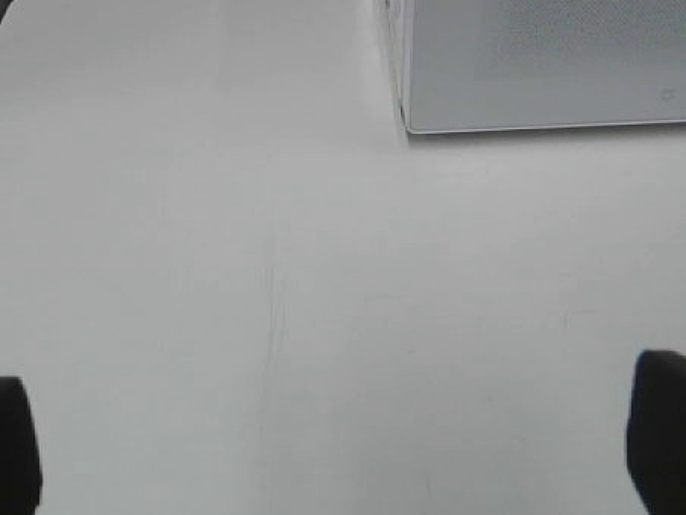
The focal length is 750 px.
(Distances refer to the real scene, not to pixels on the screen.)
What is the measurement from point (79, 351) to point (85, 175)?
15.4 centimetres

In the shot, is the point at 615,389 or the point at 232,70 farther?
the point at 232,70

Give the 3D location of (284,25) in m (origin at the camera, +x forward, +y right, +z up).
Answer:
(0.655, -0.052, 0.205)

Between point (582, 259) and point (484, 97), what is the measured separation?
0.127 metres

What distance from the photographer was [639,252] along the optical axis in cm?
47.0

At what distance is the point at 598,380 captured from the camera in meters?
0.414

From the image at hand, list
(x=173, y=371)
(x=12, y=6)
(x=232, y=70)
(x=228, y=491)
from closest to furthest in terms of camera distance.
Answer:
(x=228, y=491)
(x=173, y=371)
(x=232, y=70)
(x=12, y=6)

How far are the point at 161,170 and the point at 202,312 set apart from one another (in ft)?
0.444

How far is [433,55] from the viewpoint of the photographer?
476 mm

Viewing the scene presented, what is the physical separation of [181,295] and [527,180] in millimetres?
245

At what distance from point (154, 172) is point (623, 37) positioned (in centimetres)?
33.0

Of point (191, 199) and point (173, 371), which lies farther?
point (191, 199)

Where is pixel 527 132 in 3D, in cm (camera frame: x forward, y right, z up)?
(54.6, 13.5, 9.1)

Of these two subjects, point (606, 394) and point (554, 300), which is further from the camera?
point (554, 300)

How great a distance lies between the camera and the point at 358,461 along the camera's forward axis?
1.275 ft

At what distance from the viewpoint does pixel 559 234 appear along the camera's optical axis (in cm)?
48.2

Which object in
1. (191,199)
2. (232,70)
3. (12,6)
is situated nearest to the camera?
(191,199)

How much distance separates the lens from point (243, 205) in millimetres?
512

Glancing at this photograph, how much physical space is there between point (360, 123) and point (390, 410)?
24.2 cm

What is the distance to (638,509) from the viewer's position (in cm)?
36.7

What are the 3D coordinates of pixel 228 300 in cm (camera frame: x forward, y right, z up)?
(46.0, -7.0, -2.6)

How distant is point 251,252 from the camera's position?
485mm

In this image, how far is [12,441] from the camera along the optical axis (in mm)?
113
